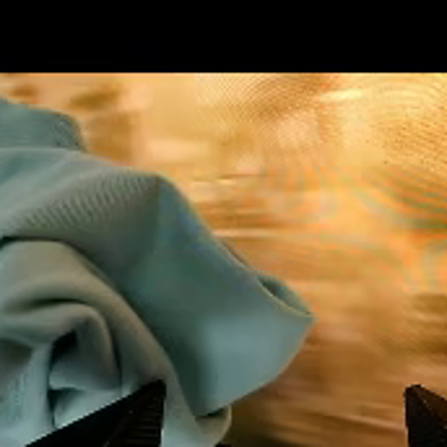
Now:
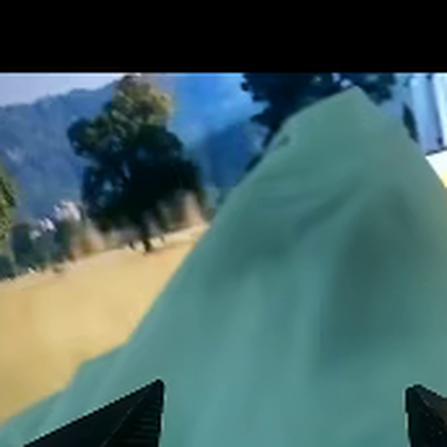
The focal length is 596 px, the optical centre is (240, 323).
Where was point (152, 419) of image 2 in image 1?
on the gripper
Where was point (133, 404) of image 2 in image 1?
on the gripper
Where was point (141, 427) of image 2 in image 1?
on the gripper
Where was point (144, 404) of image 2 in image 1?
on the gripper
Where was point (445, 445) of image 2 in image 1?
on the gripper
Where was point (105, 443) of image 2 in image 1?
on the gripper
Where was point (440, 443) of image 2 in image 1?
on the gripper
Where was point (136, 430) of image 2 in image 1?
on the gripper
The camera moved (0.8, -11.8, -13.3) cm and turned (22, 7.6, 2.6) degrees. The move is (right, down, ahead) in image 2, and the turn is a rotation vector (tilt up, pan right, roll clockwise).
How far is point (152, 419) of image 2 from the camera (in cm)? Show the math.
Match in image 1: it moves with the camera, so can't triangulate
Depth by eye ≈ 15.6 cm
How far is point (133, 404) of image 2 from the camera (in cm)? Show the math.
Match in image 1: it moves with the camera, so can't triangulate
Depth by eye ≈ 14.6 cm
